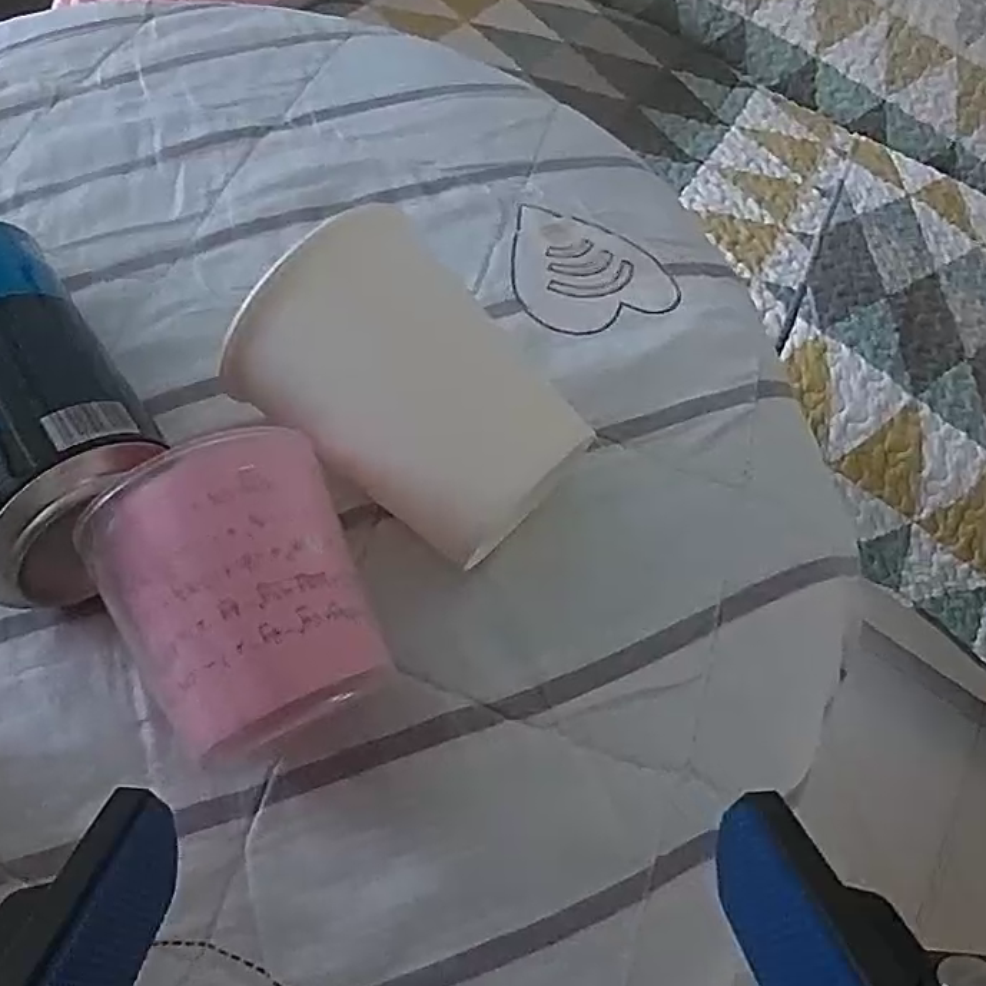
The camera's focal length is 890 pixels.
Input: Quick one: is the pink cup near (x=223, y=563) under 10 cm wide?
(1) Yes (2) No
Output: (1) Yes
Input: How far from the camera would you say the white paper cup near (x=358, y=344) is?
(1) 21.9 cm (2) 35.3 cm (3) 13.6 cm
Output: (1) 21.9 cm
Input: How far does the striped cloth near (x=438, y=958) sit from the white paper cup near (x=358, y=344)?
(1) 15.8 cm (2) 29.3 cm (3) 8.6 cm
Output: (1) 15.8 cm
